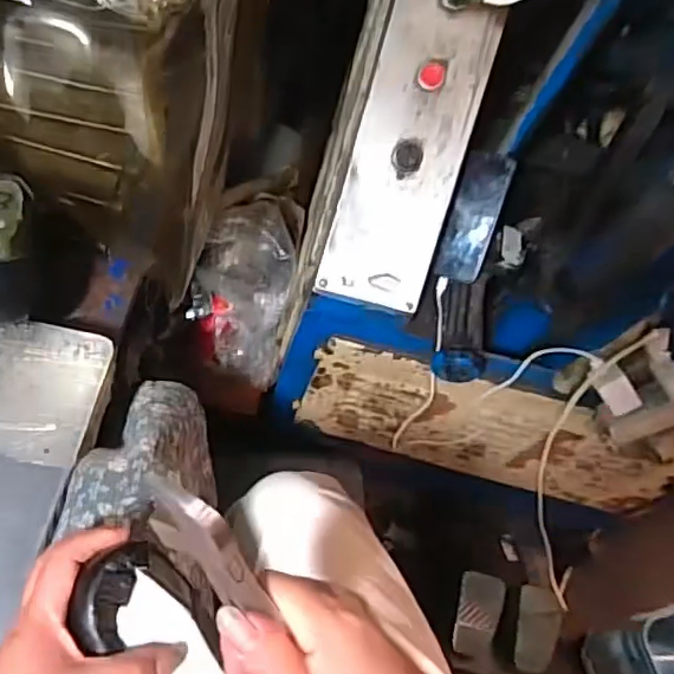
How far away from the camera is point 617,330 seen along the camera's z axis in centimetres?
80.1

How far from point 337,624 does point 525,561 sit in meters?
1.113

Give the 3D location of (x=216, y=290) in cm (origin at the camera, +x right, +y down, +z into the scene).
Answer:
(-19.2, -7.2, 103.1)

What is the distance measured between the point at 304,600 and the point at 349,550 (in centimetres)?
23.9

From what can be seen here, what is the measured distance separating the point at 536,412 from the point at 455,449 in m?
0.182

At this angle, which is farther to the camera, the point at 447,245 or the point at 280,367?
the point at 280,367

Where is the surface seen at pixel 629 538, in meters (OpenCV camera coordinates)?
(0.503, 0.359, 1.287)

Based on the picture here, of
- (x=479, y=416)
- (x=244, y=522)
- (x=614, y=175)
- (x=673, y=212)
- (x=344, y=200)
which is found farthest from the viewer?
(x=479, y=416)

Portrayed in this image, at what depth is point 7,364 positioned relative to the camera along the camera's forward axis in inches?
21.80

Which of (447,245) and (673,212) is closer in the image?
(673,212)

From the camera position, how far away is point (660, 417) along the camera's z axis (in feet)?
2.748

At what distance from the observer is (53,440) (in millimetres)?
530

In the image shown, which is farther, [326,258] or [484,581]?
[484,581]

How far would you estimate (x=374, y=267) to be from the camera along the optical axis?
82.2cm

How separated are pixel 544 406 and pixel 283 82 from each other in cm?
93.5

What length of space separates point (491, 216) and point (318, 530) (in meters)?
0.497

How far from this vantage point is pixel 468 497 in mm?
1333

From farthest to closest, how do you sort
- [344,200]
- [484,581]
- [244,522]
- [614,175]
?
[484,581] > [614,175] > [344,200] > [244,522]

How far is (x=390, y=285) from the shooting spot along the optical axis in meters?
0.824

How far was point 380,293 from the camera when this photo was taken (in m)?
0.821

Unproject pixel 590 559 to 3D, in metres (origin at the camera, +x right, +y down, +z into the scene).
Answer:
(0.453, 0.413, 1.326)

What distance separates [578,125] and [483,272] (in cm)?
38.5

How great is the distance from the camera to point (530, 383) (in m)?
0.917
